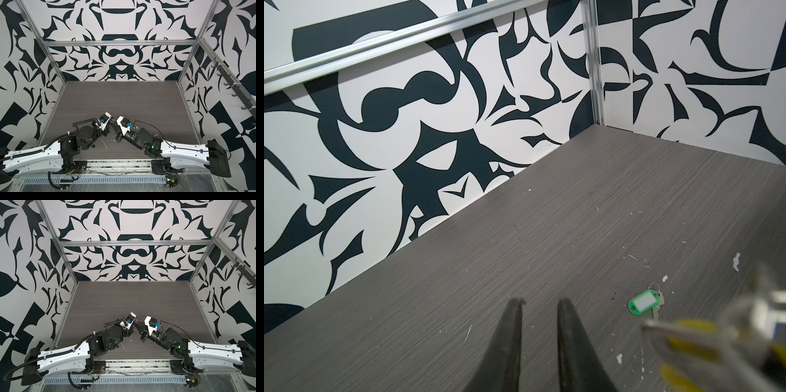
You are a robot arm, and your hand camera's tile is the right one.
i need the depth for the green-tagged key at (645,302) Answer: From the viewpoint of this photo, the green-tagged key at (645,302) is 0.326 meters away.
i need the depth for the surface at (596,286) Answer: From the viewpoint of this photo, the surface at (596,286) is 0.373 meters away.
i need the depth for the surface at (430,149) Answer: From the viewpoint of this photo, the surface at (430,149) is 0.607 meters away.
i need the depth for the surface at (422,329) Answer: From the viewpoint of this photo, the surface at (422,329) is 0.421 meters away.
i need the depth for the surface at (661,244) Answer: From the viewpoint of this photo, the surface at (661,244) is 0.389 meters away.
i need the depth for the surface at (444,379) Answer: From the viewpoint of this photo, the surface at (444,379) is 0.347 meters away.
